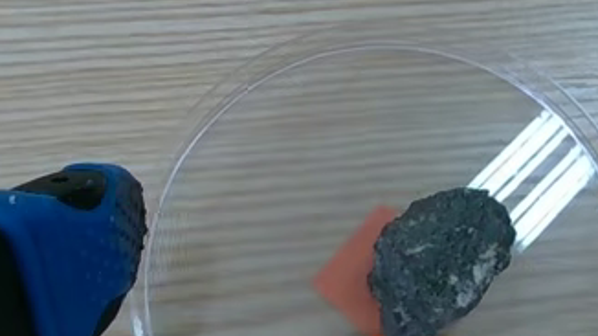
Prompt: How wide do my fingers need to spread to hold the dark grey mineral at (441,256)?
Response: 28 mm

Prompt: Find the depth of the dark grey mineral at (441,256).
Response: 127 mm

